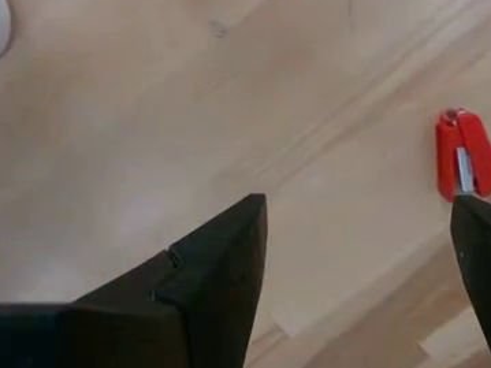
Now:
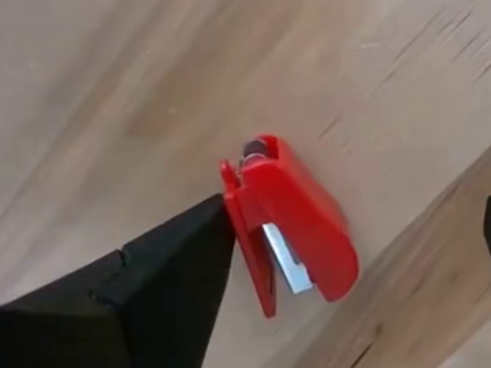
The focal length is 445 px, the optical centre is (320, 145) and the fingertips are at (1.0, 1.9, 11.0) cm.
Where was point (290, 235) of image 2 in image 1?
[473, 160]
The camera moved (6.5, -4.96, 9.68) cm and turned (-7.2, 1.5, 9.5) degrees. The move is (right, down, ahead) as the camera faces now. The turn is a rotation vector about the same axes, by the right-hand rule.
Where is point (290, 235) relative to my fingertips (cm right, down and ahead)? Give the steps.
Match in image 1: (473, 160)
Lens distortion: small
Without the rotation = (473, 160) rotated by (7.2, -1.5, -9.5) degrees = (457, 80)
Disparity in x = 457 − 290 = 167 px
Pixels from centre = 457 − 320 = 137 px
Depth = (focal length × move right − pixels from centre × move ahead) / disparity = (445 × 6.5 − 137 × 9.68) / 167 = (2892.5 − 1326.16) / 167 = 1566.34 / 167 = 9.4 cm
Right of the camera = (x − centre x) × depth / focal length = (290 − 320) × 9.4 / 445 = -0.6 cm
Down from the camera = (y − centre y) × depth / focal length = (235 − 145) × 9.4 / 445 = 1.9 cm
From the fingertips = (right, down, depth) − fingertips = (-0.6, 1.9, 9.4) − (1.0, 1.9, 11.0) = (-1.6, 0.0, -1.6) cm
If I closed now, would that point be between the fingertips? yes
